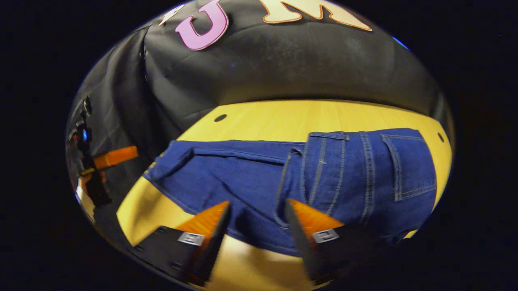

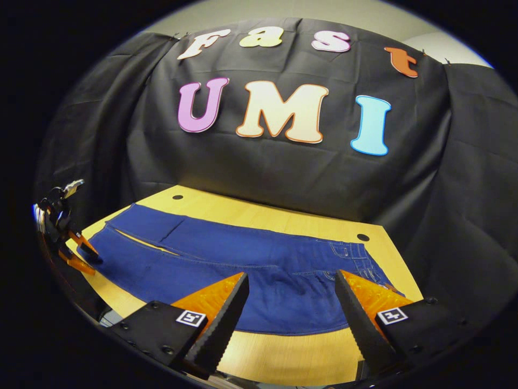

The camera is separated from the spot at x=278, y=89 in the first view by 42 cm.
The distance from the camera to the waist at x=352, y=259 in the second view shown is 40 cm.
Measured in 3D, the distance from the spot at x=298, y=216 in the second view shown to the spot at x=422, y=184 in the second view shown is 64 cm.
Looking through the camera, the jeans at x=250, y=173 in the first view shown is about 22 cm away.
